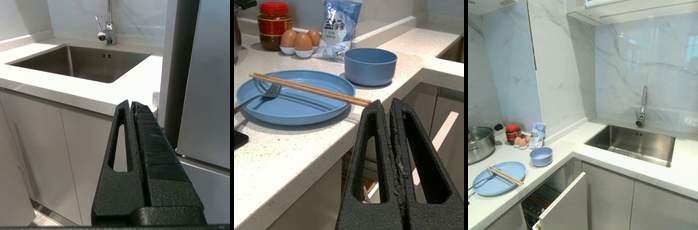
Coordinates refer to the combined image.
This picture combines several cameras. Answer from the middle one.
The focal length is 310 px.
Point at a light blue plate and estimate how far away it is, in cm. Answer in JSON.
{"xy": [294, 100], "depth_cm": 56.0}
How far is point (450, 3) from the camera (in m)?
1.258
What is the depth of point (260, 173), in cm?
38.7
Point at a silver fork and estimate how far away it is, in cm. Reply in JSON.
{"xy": [273, 91], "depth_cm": 57.4}
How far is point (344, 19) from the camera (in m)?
0.778
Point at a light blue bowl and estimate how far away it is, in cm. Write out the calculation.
Location: (370, 66)
Endpoints: (344, 67), (395, 67)
Size in the image = 395 - 344 = 51 px
True size ~ 10.6 cm
Depth = focal length * true size / size in the image = 310 * 10.6 / 51 = 64.4 cm
